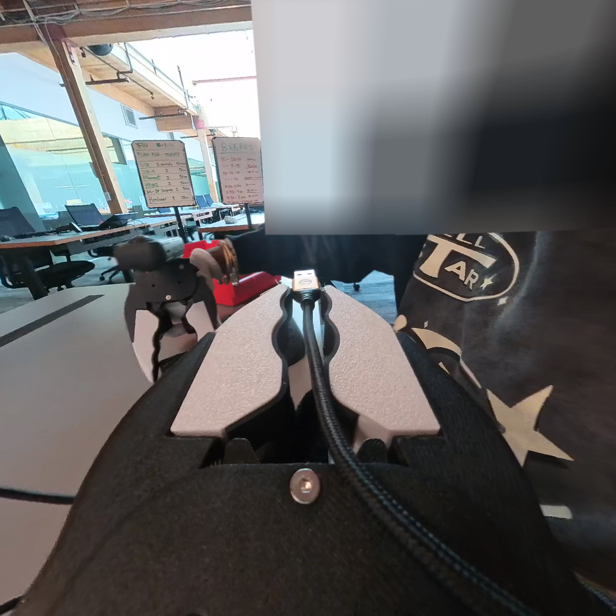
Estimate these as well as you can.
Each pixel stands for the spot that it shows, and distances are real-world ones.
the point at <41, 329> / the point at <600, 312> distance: 30.8 inches
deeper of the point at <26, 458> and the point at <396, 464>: the point at <26, 458>
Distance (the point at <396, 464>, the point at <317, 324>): 13.7 inches
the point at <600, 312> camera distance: 5.6 inches
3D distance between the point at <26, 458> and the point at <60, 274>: 115.3 inches
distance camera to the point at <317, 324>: 16.1 inches
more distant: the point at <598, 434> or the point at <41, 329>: the point at <41, 329>
